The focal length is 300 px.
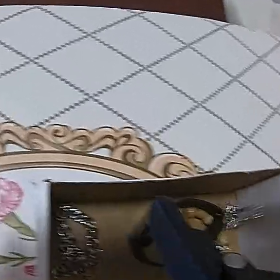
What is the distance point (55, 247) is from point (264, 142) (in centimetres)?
22.4

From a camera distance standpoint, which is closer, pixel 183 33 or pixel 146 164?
pixel 146 164

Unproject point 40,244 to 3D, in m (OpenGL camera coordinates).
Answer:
(-0.048, -0.054, -0.140)

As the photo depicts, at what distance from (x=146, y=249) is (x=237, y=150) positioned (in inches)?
5.14

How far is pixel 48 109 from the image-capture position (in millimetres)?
234

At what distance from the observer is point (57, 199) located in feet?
0.66

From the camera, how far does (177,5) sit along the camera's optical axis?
955mm

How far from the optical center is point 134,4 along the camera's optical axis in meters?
0.90

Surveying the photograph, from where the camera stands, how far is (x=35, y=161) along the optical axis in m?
0.22

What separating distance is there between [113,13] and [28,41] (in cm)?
9.4

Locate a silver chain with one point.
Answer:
[239,216]

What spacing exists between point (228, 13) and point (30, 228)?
75.0cm

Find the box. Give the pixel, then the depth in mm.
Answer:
(266,221), 220 mm

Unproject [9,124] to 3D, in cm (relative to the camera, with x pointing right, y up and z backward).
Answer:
(-10.2, 1.1, -21.9)

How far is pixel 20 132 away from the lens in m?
0.22

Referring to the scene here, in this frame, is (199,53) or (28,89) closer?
(28,89)

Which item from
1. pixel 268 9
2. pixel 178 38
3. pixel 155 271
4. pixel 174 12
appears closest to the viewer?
pixel 155 271

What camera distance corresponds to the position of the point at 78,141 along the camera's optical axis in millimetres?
234

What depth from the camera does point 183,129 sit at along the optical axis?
26.8 cm
